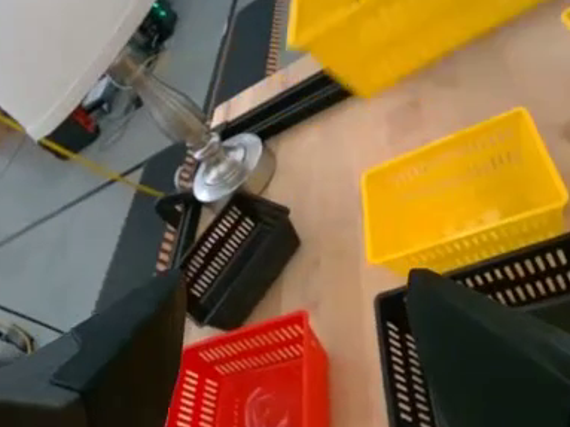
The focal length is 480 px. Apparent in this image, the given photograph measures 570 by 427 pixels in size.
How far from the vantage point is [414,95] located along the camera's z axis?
23.41 inches

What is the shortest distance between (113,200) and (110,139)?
103.1cm

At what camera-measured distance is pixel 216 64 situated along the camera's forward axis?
350.7 centimetres

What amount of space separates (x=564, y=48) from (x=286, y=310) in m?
0.390

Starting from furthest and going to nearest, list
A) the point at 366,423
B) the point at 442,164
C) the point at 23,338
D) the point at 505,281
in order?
1. the point at 23,338
2. the point at 442,164
3. the point at 366,423
4. the point at 505,281

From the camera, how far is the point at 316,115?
2.295 feet

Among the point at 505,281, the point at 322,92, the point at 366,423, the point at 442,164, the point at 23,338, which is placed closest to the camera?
the point at 505,281

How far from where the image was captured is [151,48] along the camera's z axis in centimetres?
481.8

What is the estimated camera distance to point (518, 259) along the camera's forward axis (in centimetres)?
34.2

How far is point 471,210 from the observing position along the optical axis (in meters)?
0.448

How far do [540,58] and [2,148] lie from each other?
6354mm

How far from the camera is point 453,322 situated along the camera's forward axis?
3.46 inches

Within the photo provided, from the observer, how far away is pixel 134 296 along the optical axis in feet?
0.281

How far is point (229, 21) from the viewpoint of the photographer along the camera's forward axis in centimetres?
391.2

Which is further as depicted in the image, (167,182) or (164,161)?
(164,161)

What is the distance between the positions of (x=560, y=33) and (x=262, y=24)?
3.167 meters

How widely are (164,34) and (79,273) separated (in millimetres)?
2994

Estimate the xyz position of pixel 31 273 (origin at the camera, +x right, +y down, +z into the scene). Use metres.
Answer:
(-1.719, 0.405, 3.168)

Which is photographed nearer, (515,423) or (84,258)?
(515,423)

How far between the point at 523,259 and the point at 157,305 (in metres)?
0.319

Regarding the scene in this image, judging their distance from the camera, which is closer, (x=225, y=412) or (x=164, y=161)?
(x=225, y=412)

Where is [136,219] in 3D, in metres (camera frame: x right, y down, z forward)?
(-0.860, 0.034, 2.733)

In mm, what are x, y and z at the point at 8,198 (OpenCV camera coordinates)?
(-2777, -148, 4647)
